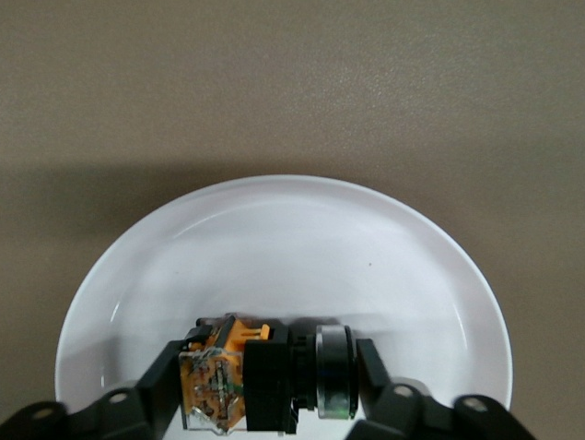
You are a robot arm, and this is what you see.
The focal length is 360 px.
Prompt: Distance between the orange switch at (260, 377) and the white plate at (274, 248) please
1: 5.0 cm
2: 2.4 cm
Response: 1

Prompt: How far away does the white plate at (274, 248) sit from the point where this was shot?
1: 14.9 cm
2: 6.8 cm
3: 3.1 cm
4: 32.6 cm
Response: 1

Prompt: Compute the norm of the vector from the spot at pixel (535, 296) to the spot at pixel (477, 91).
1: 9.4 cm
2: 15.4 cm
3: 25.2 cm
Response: 1

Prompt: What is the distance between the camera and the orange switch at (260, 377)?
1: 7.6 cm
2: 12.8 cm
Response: 2

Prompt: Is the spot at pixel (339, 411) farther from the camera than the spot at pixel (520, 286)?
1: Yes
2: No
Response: 2

